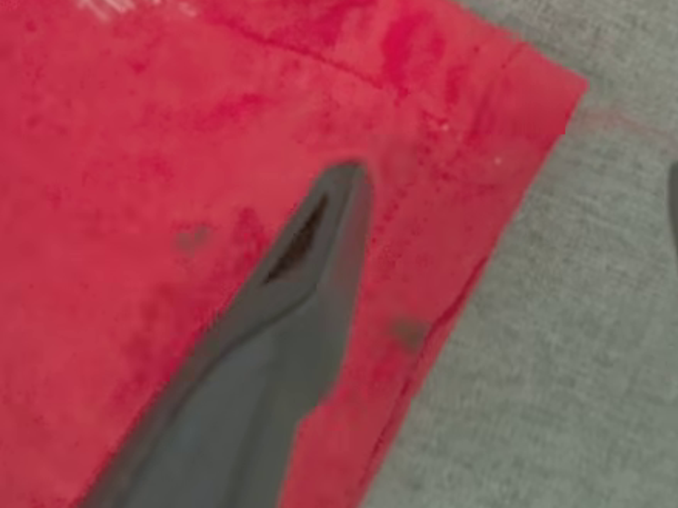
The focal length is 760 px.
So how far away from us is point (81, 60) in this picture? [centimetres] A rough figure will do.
I'd estimate 14 centimetres.
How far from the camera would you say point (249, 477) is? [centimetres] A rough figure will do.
Depth: 8 centimetres.
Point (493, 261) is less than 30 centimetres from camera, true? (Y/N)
Y
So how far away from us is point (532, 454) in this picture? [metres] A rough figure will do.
Estimated at 0.14 metres.
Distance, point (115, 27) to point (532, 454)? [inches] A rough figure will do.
They're about 4 inches apart.
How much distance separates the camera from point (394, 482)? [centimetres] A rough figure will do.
It's about 15 centimetres away.
